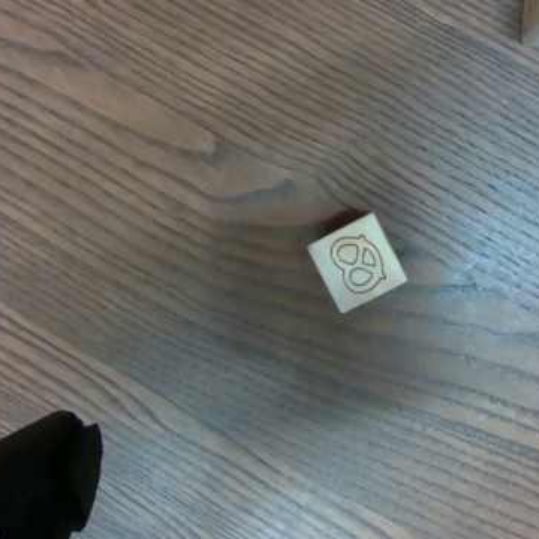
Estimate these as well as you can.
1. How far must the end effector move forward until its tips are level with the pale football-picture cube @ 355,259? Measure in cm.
The pale football-picture cube @ 355,259: 10.2cm.
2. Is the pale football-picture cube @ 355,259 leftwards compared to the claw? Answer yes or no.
No
